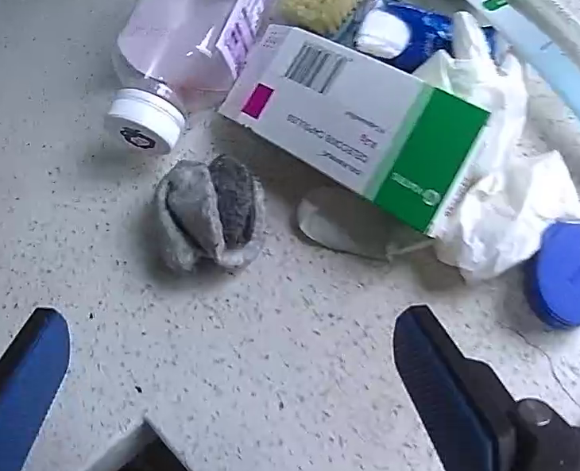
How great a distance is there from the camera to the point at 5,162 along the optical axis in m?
0.265

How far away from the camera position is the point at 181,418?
0.204 metres

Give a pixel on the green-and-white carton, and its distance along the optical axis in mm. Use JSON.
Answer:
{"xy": [361, 126], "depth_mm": 198}

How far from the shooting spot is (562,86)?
0.674 ft

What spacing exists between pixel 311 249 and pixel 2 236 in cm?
17.9

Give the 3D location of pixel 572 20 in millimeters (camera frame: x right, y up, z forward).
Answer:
(167, 117, 225)

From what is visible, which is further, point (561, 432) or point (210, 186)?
point (210, 186)

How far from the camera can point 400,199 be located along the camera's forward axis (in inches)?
7.42

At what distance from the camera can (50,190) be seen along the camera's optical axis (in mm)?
254

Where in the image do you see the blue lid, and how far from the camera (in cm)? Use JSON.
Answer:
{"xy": [570, 275], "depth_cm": 18.1}

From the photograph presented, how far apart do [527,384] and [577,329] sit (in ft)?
0.112

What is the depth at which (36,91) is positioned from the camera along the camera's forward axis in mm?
281

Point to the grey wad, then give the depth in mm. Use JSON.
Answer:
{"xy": [210, 221], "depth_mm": 199}

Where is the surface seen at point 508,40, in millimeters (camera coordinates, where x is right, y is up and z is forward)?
(116, 97, 218)

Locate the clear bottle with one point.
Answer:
(186, 31)

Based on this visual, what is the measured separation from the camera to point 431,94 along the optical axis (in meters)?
0.186

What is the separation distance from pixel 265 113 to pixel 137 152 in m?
0.081

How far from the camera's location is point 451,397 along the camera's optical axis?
0.296 ft

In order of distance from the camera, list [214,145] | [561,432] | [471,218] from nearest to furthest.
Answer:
[561,432] → [471,218] → [214,145]

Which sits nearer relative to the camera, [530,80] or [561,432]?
[561,432]

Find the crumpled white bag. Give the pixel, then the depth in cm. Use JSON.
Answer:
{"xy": [500, 190], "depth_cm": 19.4}

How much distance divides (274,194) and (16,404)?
0.167 metres
